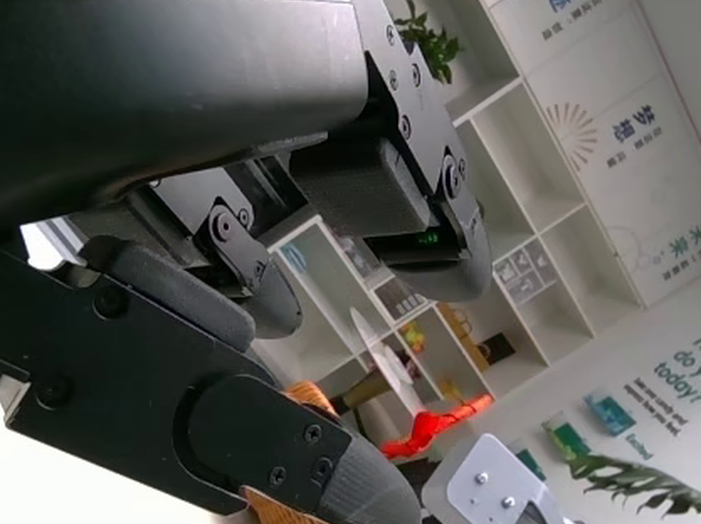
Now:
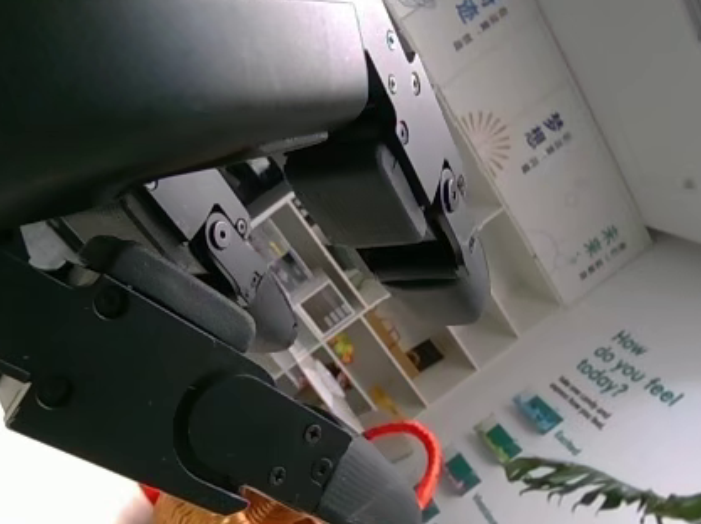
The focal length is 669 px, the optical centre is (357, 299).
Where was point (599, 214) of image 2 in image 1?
[688, 212]
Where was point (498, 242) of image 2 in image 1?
[577, 238]
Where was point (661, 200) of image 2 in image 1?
out of view
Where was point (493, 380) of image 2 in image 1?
[564, 378]
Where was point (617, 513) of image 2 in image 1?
[684, 518]
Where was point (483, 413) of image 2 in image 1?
[552, 411]
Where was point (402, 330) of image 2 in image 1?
[474, 322]
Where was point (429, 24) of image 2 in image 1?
[518, 12]
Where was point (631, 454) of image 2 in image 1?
out of view
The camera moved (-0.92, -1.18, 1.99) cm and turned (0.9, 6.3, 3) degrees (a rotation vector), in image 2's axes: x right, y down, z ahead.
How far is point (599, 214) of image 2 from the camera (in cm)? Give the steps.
In image 1: (688, 212)
Lens distortion: small
Without the rotation = (688, 212) rotated by (-0.9, -6.3, -3) degrees = (596, 212)
Shift in x = 596 − 599 = -3 px, too small to triangulate
Depth ≈ 395.6 cm
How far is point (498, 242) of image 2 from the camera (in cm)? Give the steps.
In image 1: (577, 238)
Lens distortion: small
Without the rotation = (577, 238) rotated by (-0.9, -6.3, -3) degrees = (495, 241)
Shift in x = 495 − 498 = -3 px, too small to triangulate
Depth ≈ 418.0 cm
